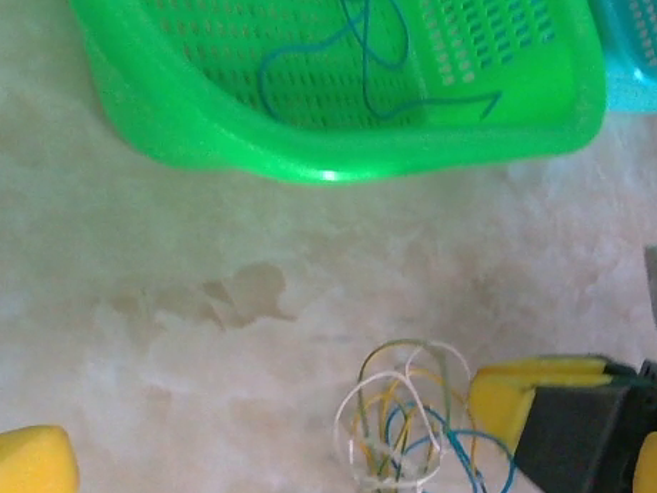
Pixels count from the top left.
- Compute the lateral displacement of the green basket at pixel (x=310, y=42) from the center of the fingertips.
Options: right 2 centimetres | left 2 centimetres
- left 2 centimetres
- How far ahead along the tool axis is the green basket from the TCP?
Options: 24 centimetres | 47 centimetres
- 24 centimetres
- In image space from the wrist cam, does the gripper go up or down toward the green basket?
Options: up | down
- up
